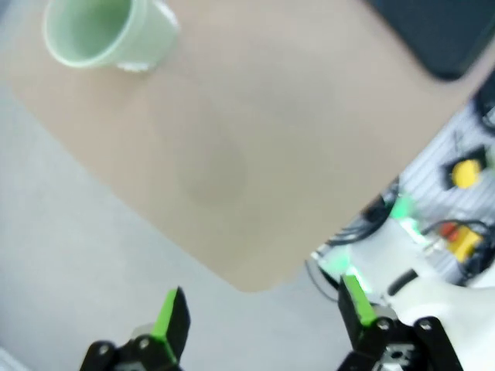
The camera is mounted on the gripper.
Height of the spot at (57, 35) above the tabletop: 15 centimetres
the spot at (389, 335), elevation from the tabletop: 29 centimetres
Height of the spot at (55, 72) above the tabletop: 0 centimetres
